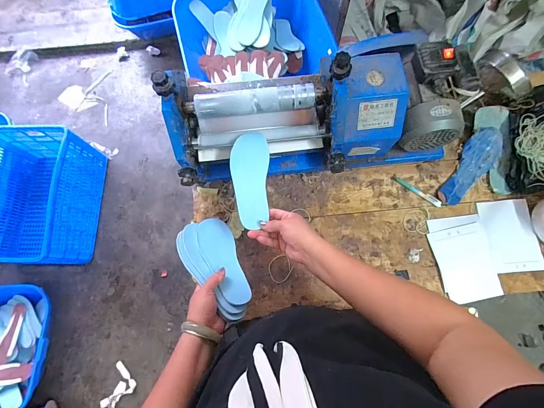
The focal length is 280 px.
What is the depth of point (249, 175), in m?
0.582
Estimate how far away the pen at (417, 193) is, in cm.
74.7
